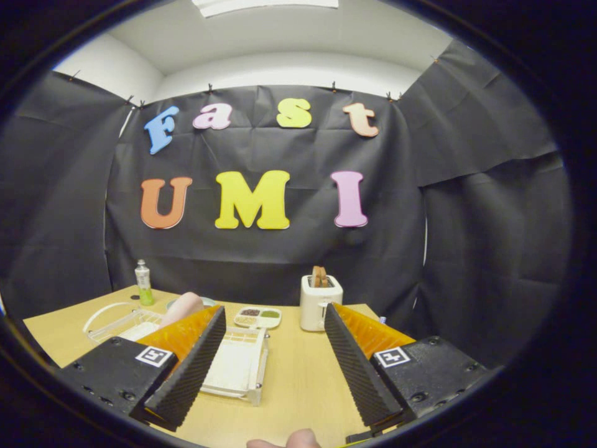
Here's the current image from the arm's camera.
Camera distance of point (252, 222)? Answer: 86.9 cm
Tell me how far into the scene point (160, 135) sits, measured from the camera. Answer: 81.7 cm
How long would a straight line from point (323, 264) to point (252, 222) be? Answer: 38.6 cm
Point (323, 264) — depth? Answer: 89.6 cm
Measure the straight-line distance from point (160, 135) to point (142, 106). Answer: 46.3 cm
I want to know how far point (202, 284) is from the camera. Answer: 83.4 cm
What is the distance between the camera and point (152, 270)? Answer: 80.6 cm
